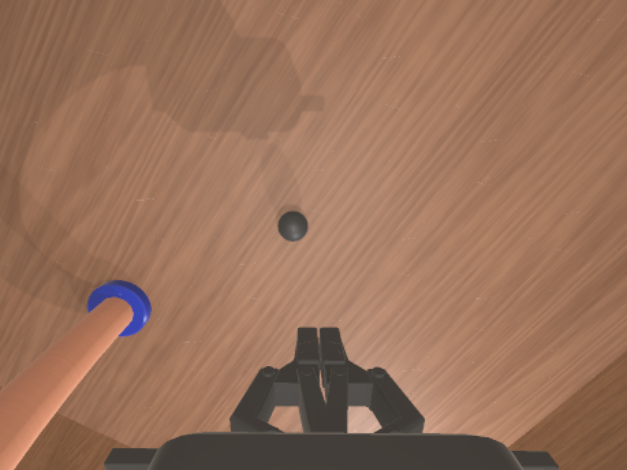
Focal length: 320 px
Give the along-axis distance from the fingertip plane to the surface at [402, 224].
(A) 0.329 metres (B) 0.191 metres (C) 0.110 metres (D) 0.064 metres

A

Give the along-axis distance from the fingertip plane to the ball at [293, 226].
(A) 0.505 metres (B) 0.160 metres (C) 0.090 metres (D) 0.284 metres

D

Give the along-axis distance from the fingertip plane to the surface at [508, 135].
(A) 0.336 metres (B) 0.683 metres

A

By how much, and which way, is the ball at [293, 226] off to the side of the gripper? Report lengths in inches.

left by 0.7 inches

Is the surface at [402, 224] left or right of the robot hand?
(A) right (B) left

A

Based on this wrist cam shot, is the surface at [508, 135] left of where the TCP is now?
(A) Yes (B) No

B

